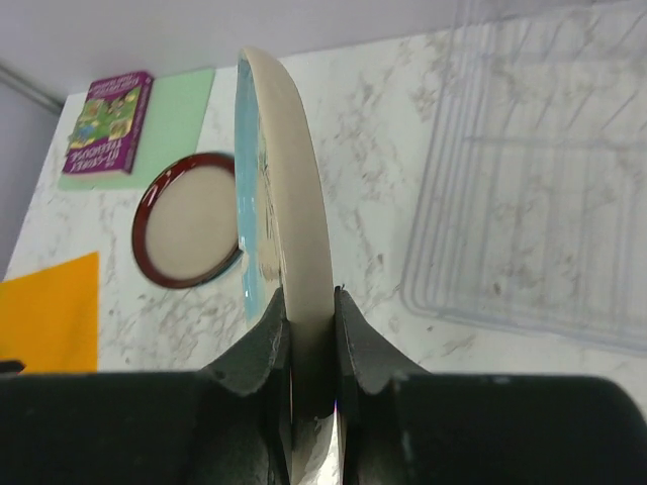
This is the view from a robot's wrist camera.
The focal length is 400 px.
**Question:** Can you tell me whether pixel (594,156) or pixel (290,427) is closer to the camera?
**Answer:** pixel (290,427)

**Question:** Please compare pixel (470,97) and pixel (87,143) and say which is nearer to the camera.
**Answer:** pixel (470,97)

**Question:** From this vantage point, how far off is pixel (109,232) in cm? A rough figure will do. Spell it out.
**Answer:** sixty-four centimetres

**Question:** distance pixel (109,232) and pixel (470,97)
Answer in cm. A rough figure will do. Spell it out.
**Answer:** fifty-eight centimetres

**Question:** How much distance separates the camera from pixel (45,305) in cm? A rough figure will do. Spell it out.
**Answer:** sixty-five centimetres

**Question:** Tell me the distance from the viewpoint to pixel (476,344). Answer in cm. A rough figure will do. Spell it out.
**Answer:** forty centimetres

